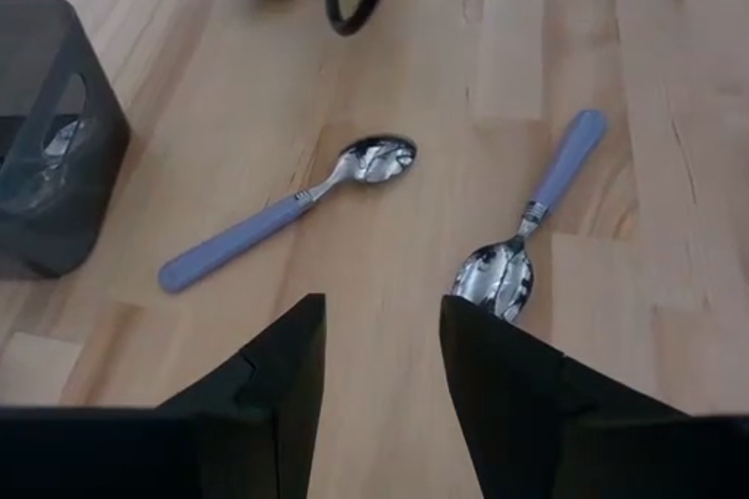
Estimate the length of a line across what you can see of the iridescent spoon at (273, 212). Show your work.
True size ≈ 16.4 cm
Edge pixels: (159, 274), (410, 140)
Size in the image = sqrt((410 - 159)^2 + (274 - 140)^2) = 285 px
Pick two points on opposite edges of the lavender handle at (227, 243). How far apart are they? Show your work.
True size ≈ 9.0 cm
Edge pixels: (160, 285), (300, 198)
Size in the image = sqrt((300 - 160)^2 + (285 - 198)^2) = 165 px
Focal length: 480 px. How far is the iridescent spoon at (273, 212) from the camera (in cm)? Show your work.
Distance from the camera = focal length * true size / size in the image = 480 * 16.4 / 285 = 27.6 cm
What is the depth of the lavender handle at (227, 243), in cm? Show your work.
Distance from the camera = focal length * true size / size in the image = 480 * 9.0 / 165 = 26.2 cm
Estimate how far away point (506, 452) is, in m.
0.073
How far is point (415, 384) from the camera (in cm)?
22.6
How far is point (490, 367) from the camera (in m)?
0.078
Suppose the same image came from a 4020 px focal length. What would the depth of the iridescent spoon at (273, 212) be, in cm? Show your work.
Distance from the camera = focal length * true size / size in the image = 4020 * 16.4 / 285 = 231.3 cm
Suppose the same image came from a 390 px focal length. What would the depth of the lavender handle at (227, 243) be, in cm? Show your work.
Distance from the camera = focal length * true size / size in the image = 390 * 9.0 / 165 = 21.3 cm
